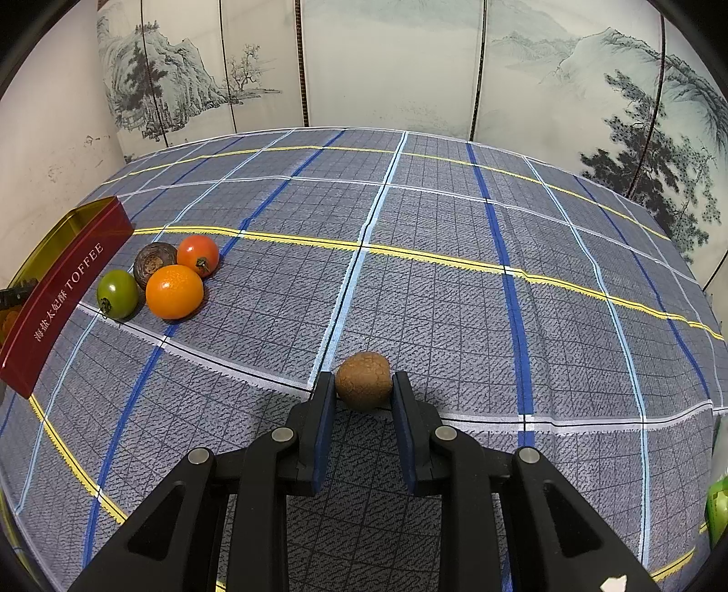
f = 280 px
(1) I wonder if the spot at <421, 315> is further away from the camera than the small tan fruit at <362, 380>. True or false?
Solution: true
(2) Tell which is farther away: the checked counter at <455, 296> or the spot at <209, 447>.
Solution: the checked counter at <455, 296>
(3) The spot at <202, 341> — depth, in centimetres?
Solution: 14.5 cm
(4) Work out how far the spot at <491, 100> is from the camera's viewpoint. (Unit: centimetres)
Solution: 52.8 cm
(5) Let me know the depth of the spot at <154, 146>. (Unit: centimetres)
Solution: 103.2 cm
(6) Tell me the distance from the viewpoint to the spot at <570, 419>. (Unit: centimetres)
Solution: 10.8 cm
